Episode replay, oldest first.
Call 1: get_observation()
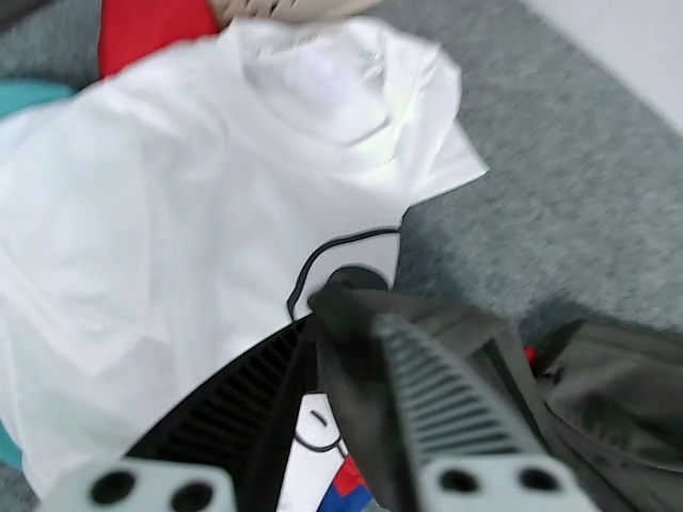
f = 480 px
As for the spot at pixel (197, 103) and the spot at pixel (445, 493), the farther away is the spot at pixel (197, 103).
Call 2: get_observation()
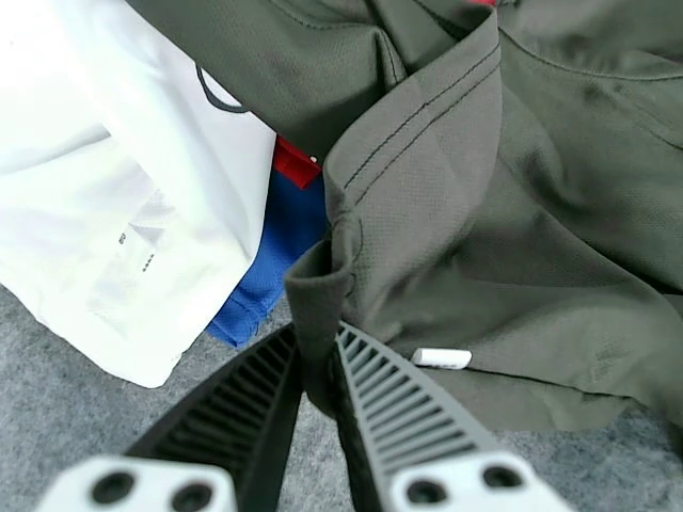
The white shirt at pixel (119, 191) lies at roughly 187 mm from the camera.
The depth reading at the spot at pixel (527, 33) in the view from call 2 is 208 mm.
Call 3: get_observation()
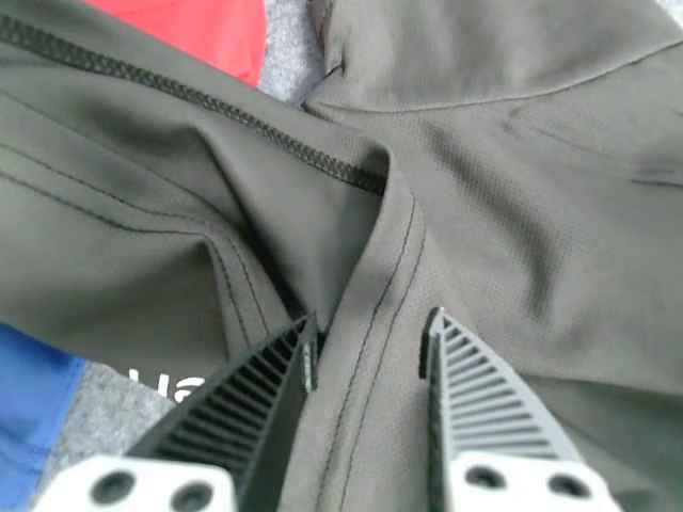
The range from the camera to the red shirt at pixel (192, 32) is 164 mm.
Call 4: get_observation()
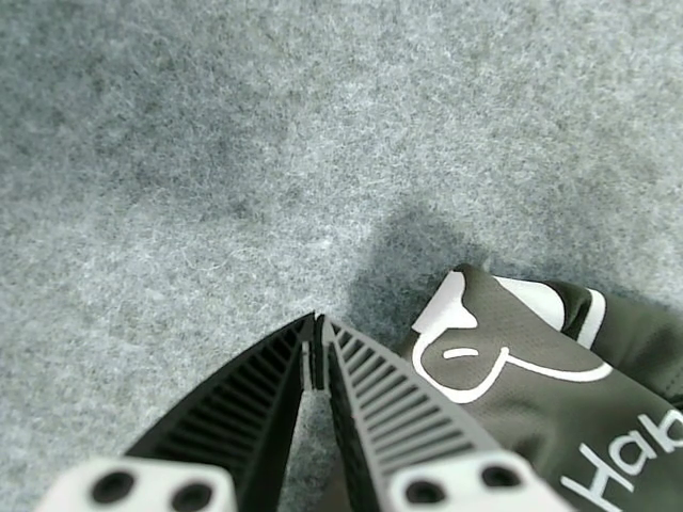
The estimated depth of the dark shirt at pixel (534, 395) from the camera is 154 mm.
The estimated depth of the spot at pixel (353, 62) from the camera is 151 mm.
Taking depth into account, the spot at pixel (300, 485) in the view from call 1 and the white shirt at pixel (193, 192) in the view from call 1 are 146 mm apart.
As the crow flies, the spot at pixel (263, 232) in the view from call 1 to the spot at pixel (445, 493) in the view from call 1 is 174 mm.
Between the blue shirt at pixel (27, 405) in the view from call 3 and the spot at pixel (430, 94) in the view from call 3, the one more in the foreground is the blue shirt at pixel (27, 405) in the view from call 3.
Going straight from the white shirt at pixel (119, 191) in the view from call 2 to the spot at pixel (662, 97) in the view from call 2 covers 228 mm.
